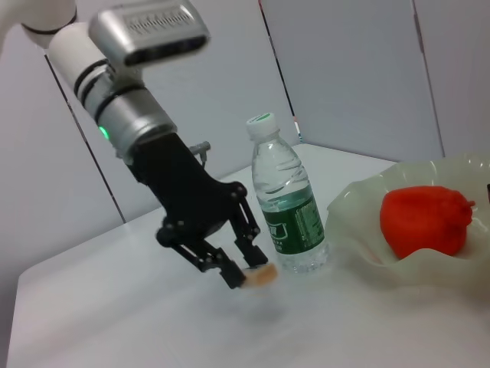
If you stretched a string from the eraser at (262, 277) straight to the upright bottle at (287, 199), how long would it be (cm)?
Around 10.8 cm.
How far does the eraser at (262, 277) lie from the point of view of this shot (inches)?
The depth is 15.7 in.
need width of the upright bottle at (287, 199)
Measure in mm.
Probably around 58 mm.
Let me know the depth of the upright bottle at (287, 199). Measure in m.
I'd say 0.481 m.
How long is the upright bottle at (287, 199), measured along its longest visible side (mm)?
Roughly 178 mm at its longest.
